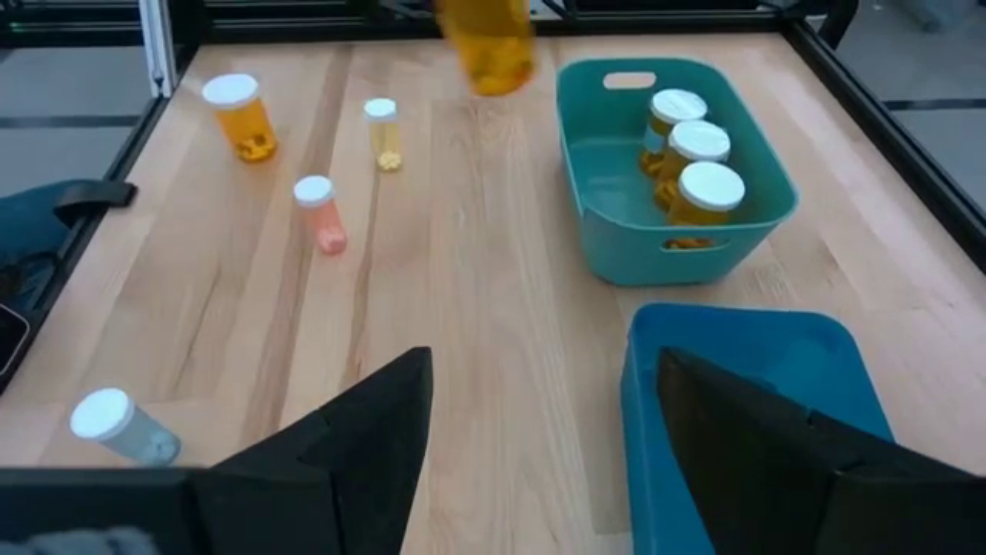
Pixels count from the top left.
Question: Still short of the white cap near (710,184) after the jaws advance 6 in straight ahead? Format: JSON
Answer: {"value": true}

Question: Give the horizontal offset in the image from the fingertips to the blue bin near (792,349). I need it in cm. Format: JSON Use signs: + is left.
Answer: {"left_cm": -17.4}

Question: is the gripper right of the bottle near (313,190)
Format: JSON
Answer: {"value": true}

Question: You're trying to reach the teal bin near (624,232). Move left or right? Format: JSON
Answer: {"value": "right"}

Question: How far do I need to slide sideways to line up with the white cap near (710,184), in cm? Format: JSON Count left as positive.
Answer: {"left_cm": -14.2}

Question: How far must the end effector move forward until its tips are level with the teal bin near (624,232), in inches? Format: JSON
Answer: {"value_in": 8.5}

